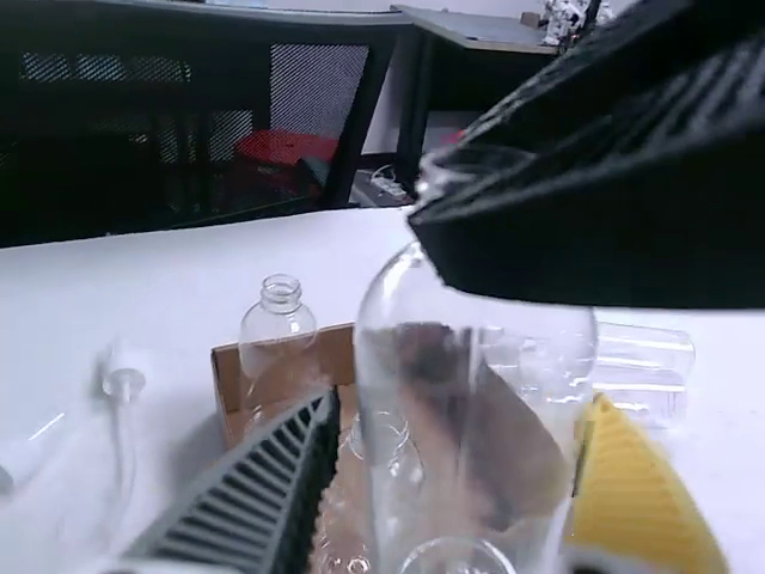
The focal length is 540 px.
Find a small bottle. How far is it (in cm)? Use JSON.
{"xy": [277, 335], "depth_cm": 26.6}
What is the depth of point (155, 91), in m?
0.53
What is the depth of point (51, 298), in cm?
41.3
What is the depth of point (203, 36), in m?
0.48
